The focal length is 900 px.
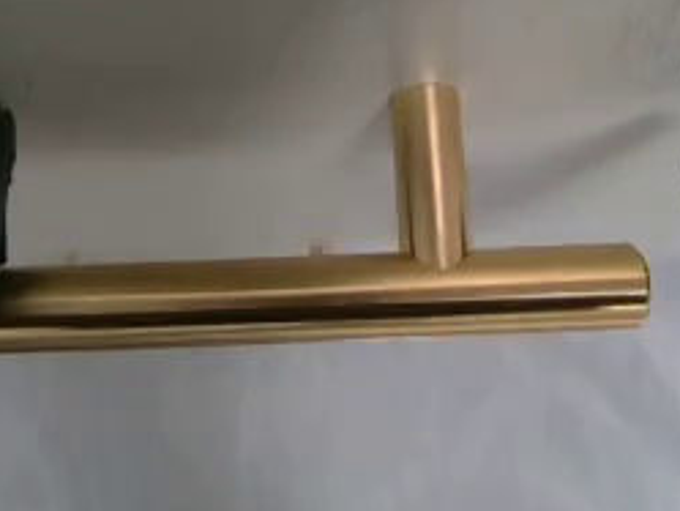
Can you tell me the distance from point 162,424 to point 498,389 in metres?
0.193

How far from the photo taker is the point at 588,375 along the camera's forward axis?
53.0 centimetres

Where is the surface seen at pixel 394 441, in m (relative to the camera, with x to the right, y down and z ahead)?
(0.030, 0.105, 0.519)

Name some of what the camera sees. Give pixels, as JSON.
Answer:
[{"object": "handle", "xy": [55, 304]}]

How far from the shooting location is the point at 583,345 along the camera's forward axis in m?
0.530

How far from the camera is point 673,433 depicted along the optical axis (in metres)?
0.531

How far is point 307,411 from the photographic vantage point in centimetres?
51.7

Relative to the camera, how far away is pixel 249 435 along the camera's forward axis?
1.685 feet

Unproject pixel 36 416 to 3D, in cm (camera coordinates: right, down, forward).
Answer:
(-17.3, 9.1, 50.6)

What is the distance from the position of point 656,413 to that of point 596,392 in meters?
0.037

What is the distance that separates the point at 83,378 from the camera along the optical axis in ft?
1.673

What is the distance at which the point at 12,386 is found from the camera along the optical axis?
50.7 cm

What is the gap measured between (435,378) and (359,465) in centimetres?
6.6

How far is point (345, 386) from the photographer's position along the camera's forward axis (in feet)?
1.704
